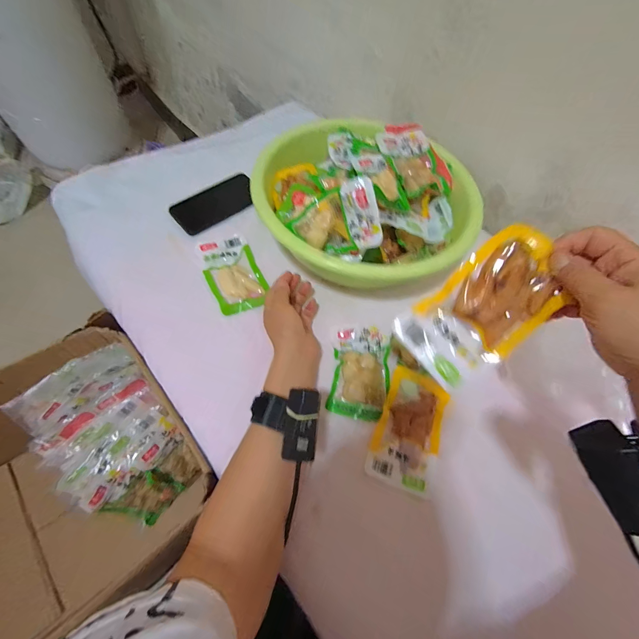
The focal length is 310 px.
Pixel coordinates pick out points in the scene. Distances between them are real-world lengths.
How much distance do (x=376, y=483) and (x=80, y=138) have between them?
1.490 meters

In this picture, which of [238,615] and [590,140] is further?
[590,140]

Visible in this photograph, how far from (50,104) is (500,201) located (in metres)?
1.380

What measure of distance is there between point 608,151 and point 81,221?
78.6cm

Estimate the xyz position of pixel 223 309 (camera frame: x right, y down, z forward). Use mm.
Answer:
(-139, -14, 443)

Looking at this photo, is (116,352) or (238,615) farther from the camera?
(116,352)

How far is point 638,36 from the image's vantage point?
0.359m

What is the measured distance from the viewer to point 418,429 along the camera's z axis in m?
0.382

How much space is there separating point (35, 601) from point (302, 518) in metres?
0.410

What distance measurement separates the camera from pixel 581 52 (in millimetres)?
403

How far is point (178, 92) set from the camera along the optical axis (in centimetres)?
119.6

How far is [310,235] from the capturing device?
414 mm

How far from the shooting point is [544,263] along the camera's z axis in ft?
0.806

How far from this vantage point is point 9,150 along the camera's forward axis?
1.228 m

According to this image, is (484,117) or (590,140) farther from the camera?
(484,117)

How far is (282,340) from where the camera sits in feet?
1.179

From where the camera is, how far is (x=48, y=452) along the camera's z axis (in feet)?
1.321

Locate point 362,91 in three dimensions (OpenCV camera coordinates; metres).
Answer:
(0.089, -0.470, 0.631)

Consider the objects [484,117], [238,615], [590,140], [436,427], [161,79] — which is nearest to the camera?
[238,615]

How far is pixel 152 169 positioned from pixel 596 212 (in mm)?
721

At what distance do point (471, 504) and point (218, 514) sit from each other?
277 mm

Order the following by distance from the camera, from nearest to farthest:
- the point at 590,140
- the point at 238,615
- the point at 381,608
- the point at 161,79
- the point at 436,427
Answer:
the point at 238,615 < the point at 381,608 < the point at 436,427 < the point at 590,140 < the point at 161,79

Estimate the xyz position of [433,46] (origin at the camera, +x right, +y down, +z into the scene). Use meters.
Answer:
(0.188, -0.452, 0.506)
